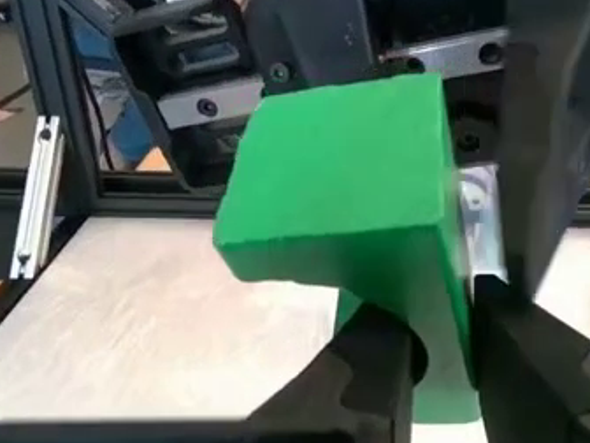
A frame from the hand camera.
- Checking: how far is the spot at (580, 43) from my camera right now, in inches?
- Approx. 4.2 inches.
- is the spot at (353, 130) closer than 2 inches to the camera
Yes or no?
- No.
- Say which is nearer to the lens: the spot at (137, 268) or the spot at (443, 329).
- The spot at (443, 329).
- please estimate depth for the spot at (0, 355)
[inches]
- Approx. 17.6 inches.
- camera to the spot at (197, 167) distance pls
[inches]
- Approx. 7.3 inches.
- What's the camera's distance to the spot at (271, 275), in inches?
- Approx. 3.2 inches.
